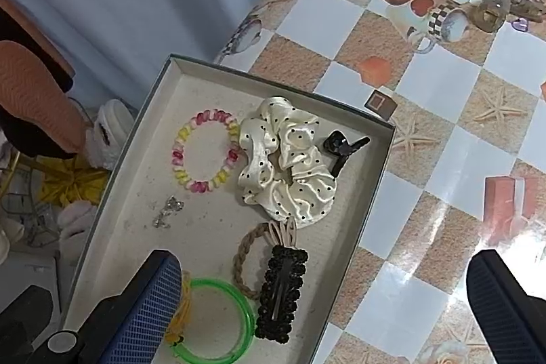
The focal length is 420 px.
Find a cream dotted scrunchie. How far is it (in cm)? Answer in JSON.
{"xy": [278, 137], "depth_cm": 32.5}
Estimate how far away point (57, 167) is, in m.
0.85
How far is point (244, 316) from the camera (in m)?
0.31
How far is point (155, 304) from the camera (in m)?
0.10
